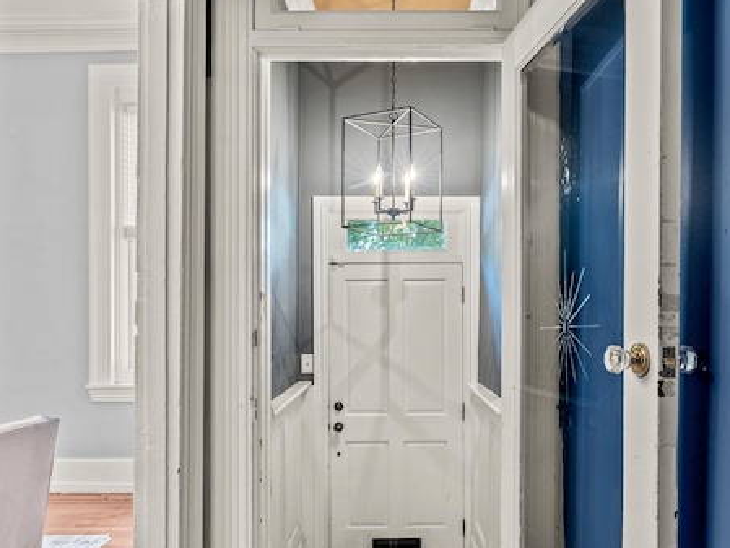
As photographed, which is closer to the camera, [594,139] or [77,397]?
[594,139]

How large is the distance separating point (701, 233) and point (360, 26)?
1.20 m

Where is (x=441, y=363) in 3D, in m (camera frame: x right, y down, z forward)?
(0.47, 0.54, 3.71)

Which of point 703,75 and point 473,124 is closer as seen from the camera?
point 703,75

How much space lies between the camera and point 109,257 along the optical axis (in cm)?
408

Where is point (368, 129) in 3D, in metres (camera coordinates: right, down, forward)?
(0.02, -0.85, 3.69)

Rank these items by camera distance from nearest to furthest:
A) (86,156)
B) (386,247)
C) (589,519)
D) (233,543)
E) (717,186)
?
(717,186), (589,519), (233,543), (386,247), (86,156)

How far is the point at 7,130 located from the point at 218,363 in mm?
3185

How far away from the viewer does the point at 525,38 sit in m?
1.72

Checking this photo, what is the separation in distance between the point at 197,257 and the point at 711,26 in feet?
4.42

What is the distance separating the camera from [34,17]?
4064mm

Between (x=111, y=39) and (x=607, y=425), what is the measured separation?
12.9ft

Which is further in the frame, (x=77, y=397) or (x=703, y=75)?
(x=77, y=397)

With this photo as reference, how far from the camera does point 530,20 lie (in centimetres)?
169

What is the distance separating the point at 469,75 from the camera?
369 cm

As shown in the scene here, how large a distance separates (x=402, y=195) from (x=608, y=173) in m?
2.23

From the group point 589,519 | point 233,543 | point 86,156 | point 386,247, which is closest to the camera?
point 589,519

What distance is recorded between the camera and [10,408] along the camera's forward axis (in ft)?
13.4

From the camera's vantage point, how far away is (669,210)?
102cm

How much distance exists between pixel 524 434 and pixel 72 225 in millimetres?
3443

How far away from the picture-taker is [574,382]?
5.01 ft

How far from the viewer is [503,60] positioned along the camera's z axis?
189 cm

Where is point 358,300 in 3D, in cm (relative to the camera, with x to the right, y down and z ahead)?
(-4, 16, 370)
